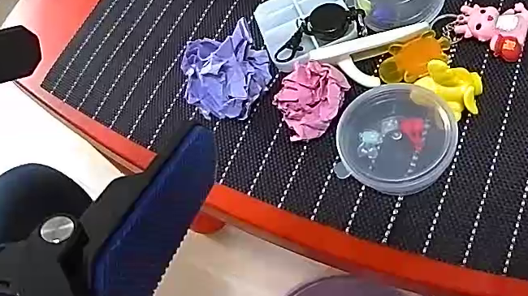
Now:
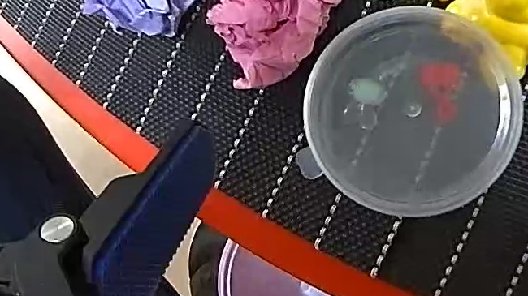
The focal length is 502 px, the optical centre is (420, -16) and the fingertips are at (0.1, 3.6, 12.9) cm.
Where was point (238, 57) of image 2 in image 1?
[291, 123]
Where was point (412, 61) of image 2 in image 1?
[395, 117]
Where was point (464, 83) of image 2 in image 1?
[424, 121]
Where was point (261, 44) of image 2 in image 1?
[307, 113]
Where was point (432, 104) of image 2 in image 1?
[409, 141]
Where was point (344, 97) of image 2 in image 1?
[358, 135]
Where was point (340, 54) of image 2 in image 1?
[354, 113]
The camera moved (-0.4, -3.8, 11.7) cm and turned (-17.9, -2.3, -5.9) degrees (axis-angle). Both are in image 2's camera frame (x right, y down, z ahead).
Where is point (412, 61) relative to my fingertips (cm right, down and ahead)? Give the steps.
Same point in image 1: (395, 117)
Lens distortion: small
Corrected for the turn = (395, 117) rotated by (17.9, 2.3, 5.9) degrees = (411, -45)
Disparity in y = -45 - 61 = -106 px
Pixels from centre = -45 - (-16) = -29 px
Depth = (focal length · move down - pixels from centre · move ahead) / disparity = (502 · (-3.8) - (-29) · 11.7) / (-106) = (-1907.6 - (-339.3)) / (-106) = -1568.3 / (-106) = 14.8 cm
Right of the camera = (x - centre x) · depth / focal length = (412 - 420) · 14.8 / 502 = -0.2 cm
Down from the camera = (y - centre y) · depth / focal length = (61 - (-16)) · 14.8 / 502 = 2.3 cm
From the fingertips = (right, down, depth) - fingertips = (-0.2, 2.3, 14.8) - (0.1, 3.6, 12.9) = (-0.3, -1.3, 1.9) cm
Is that point where the fingertips would close? no
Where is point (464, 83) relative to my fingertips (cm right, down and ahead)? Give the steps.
Same point in image 1: (424, 121)
Lens distortion: small
Corrected for the turn = (424, 121) rotated by (17.9, 2.3, 5.9) degrees = (438, -38)
Disparity in y = -38 - 83 = -121 px
Pixels from centre = -38 - (-16) = -22 px
Depth = (focal length · move down - pixels from centre · move ahead) / disparity = (502 · (-3.8) - (-22) · 11.7) / (-121) = (-1907.6 - (-257.4)) / (-121) = -1650.2 / (-121) = 13.6 cm
Right of the camera = (x - centre x) · depth / focal length = (464 - 420) · 13.6 / 502 = 1.2 cm
Down from the camera = (y - centre y) · depth / focal length = (83 - (-16)) · 13.6 / 502 = 2.7 cm
From the fingertips = (right, down, depth) - fingertips = (1.2, 2.7, 13.6) - (0.1, 3.6, 12.9) = (1.1, -0.9, 0.7) cm
Is that point where the fingertips would close? maybe
